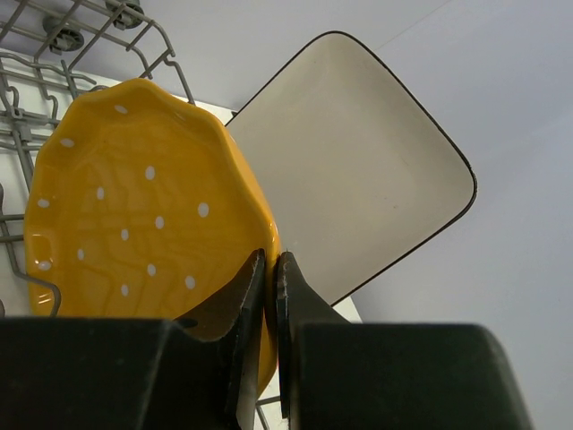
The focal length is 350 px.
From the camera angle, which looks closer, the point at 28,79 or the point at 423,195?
the point at 423,195

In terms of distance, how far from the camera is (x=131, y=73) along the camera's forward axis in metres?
0.389

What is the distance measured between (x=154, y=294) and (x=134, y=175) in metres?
0.063

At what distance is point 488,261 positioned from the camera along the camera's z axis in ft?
1.880

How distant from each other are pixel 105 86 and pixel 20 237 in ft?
0.583

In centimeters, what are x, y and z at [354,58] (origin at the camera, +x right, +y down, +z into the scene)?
(4.5, -10.7, 23.2)

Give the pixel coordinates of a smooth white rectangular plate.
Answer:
(358, 170)

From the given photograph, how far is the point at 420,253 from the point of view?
617 mm

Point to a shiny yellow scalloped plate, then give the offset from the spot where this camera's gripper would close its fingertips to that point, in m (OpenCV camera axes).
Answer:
[134,224], offset (-0.074, -0.014, 0.036)

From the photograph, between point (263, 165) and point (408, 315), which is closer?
point (263, 165)

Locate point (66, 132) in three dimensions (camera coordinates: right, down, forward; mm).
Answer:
(-117, -47, 184)

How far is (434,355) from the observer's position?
0.032 m

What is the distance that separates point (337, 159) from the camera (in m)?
0.239

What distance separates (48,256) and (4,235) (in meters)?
0.051

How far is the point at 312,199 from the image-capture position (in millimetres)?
245

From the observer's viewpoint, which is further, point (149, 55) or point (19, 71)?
point (149, 55)

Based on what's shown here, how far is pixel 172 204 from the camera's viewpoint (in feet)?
0.574

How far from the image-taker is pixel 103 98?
17.0 centimetres

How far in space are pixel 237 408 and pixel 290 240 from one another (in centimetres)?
18.2
